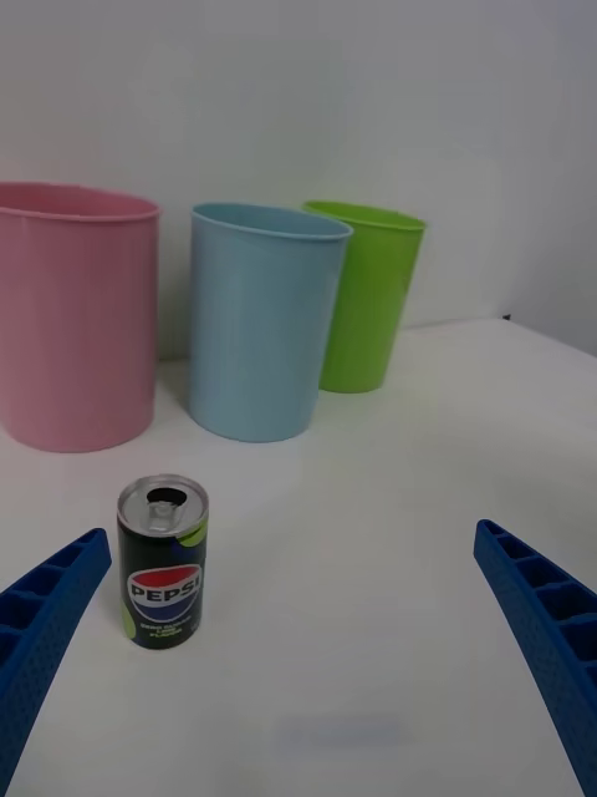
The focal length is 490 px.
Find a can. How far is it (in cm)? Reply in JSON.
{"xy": [163, 559], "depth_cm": 27.3}
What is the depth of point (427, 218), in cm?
79.1
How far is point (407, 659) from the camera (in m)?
0.323
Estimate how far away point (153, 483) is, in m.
0.302
